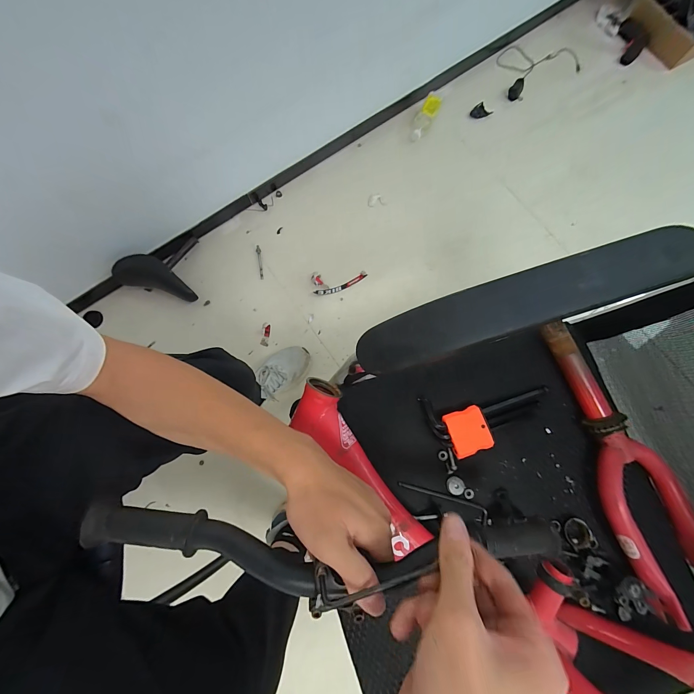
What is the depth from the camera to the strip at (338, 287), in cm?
91.9
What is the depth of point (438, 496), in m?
0.38
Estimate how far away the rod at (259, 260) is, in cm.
93.9
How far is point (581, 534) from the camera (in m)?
0.37
